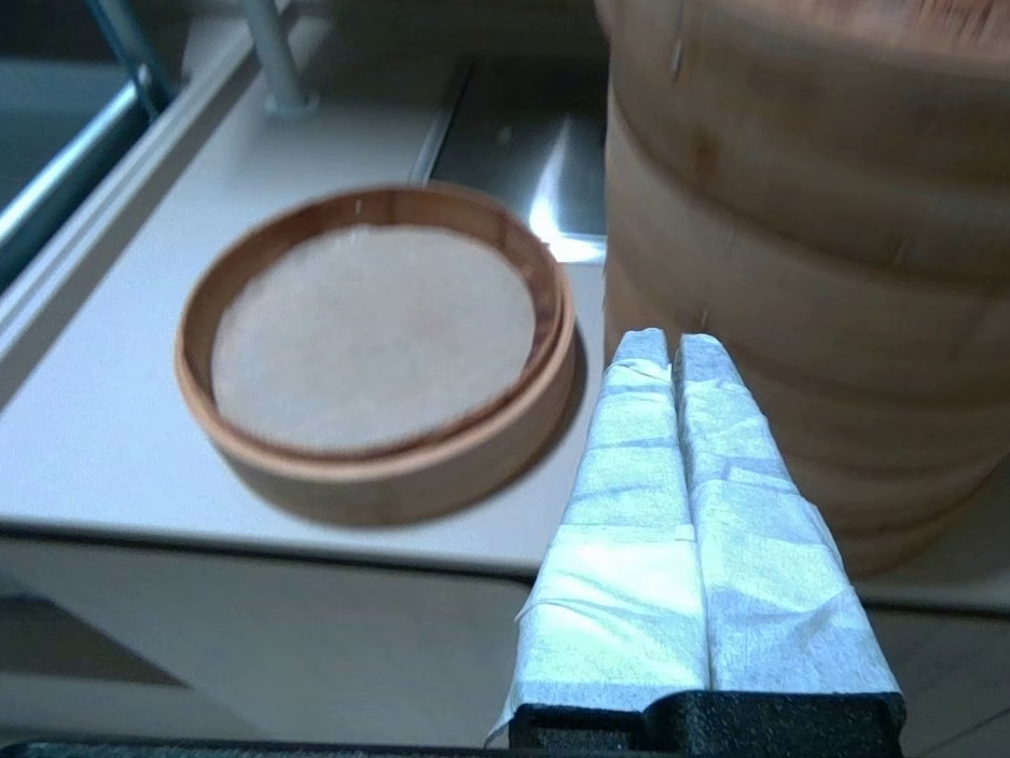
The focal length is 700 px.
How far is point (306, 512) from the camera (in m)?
0.446
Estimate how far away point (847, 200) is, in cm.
23.2
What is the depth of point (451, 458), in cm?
41.9
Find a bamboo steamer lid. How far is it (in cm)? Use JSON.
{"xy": [342, 473], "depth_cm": 40.9}
